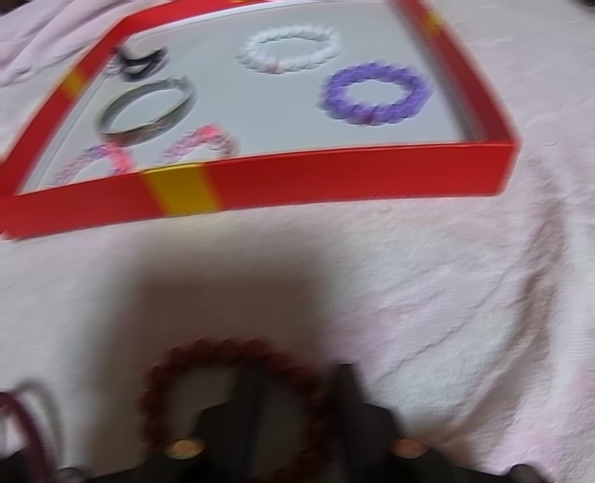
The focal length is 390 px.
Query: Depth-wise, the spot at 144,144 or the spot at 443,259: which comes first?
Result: spot at 443,259
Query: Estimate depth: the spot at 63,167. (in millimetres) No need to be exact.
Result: 206
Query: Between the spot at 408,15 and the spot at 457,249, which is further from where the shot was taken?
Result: spot at 408,15
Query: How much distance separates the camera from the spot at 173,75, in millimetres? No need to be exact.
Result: 250
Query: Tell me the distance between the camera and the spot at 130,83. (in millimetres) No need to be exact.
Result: 258
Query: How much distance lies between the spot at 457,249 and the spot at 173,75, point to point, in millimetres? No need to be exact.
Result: 221
